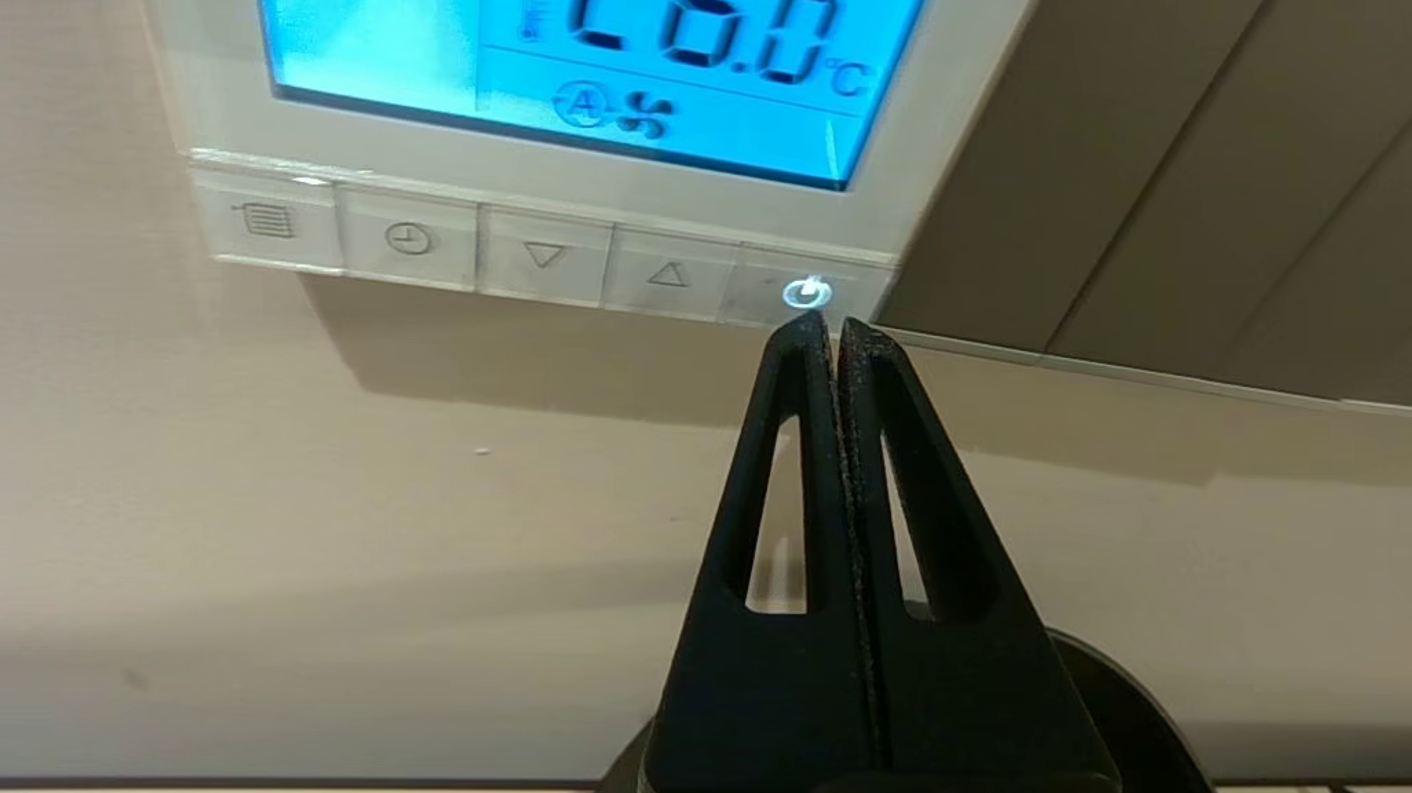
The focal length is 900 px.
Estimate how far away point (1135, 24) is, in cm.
9.9
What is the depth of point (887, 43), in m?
0.10
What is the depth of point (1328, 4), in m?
0.10
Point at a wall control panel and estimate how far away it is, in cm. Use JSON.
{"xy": [937, 113], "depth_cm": 10.2}
